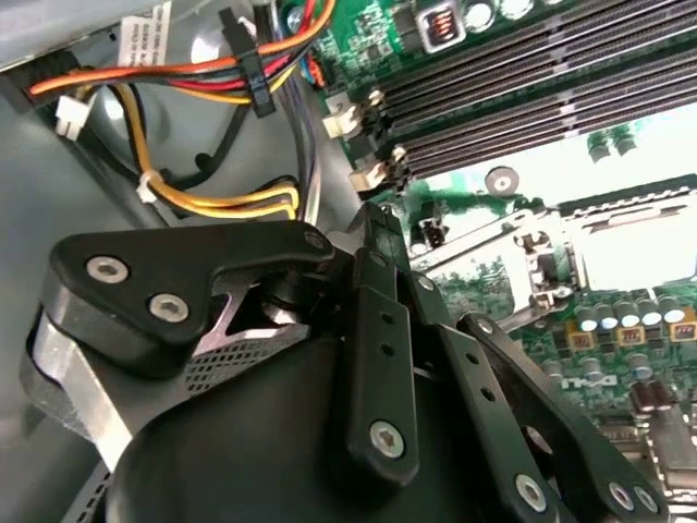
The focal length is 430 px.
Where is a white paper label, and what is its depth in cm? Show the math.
Location: (144, 32)
Edge pixels: (121, 31), (167, 35)
Size in pixels = √((167 − 121)² + (35 − 31)²) = 46 px
Actual size ≈ 1.2 cm
Distance = focal length × actual size ÷ size in pixels = 430 × 1.2 ÷ 46 = 11.2 cm
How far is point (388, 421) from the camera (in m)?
0.07
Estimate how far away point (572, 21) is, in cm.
11.2
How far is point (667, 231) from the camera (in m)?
0.14
